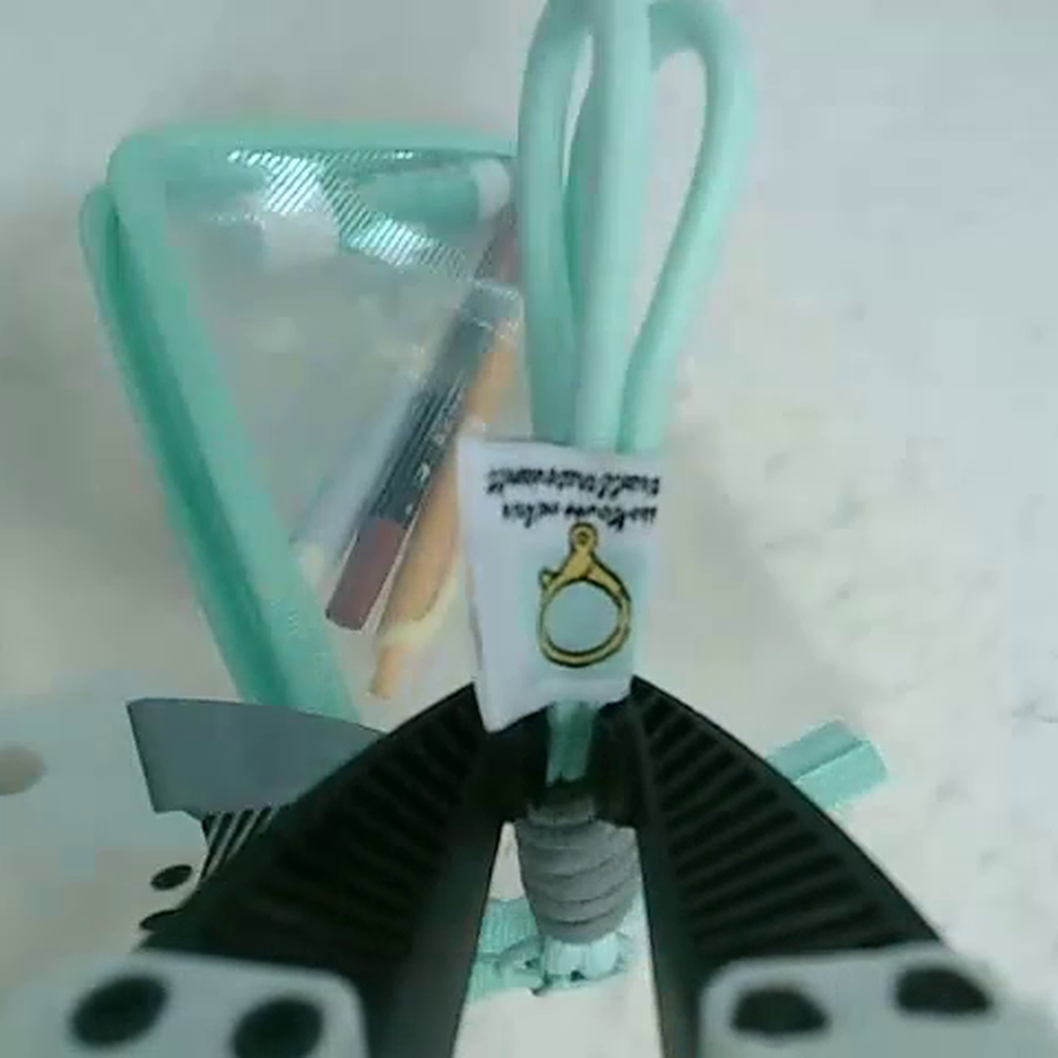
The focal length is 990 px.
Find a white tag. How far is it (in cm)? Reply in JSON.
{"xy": [556, 519], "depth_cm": 11.4}
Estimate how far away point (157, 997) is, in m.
0.073
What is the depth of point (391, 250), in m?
0.299
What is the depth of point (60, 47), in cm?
30.0
